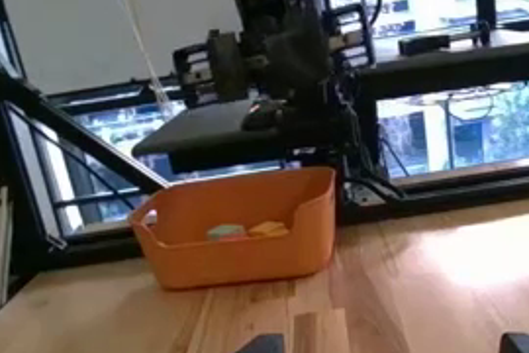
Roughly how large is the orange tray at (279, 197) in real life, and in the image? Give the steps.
Physical size ~ 19.0 cm
Opposite edges: (139, 239), (334, 219)
Apparent size = sqrt((334 - 139)**2 + (239 - 219)**2) = 196 px
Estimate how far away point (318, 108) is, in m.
0.70
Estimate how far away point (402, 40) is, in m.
1.16
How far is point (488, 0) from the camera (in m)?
1.49
